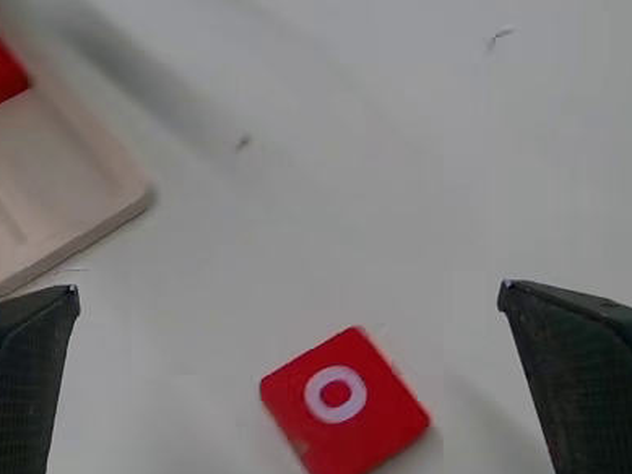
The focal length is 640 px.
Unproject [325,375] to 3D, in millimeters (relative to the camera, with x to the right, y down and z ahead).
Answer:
(2, 35, 165)

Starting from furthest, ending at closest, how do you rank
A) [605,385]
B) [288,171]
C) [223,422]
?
[288,171], [223,422], [605,385]

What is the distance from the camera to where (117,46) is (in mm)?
237

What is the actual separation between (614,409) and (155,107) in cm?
18.1

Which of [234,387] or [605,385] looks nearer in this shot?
[605,385]

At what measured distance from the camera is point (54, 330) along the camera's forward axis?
0.09 metres

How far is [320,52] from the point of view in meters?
0.24

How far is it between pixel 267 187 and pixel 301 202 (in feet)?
0.04

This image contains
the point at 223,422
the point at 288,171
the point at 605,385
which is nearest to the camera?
the point at 605,385

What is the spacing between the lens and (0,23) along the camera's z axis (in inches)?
9.02

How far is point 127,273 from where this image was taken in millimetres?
185

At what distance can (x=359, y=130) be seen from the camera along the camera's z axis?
0.726 ft

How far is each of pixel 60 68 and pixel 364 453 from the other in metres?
0.17

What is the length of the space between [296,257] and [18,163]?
0.10 meters

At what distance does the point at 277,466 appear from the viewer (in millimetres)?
159

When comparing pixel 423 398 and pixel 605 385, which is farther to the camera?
pixel 423 398

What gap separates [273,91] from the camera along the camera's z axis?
0.23m

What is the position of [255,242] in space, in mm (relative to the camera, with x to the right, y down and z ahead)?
(-18, 2, 195)

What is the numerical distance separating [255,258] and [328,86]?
7.6 cm

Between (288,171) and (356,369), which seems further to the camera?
(288,171)

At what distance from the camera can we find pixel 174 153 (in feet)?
0.69

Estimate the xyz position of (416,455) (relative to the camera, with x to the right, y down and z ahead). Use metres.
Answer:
(0.025, 0.054, 0.163)
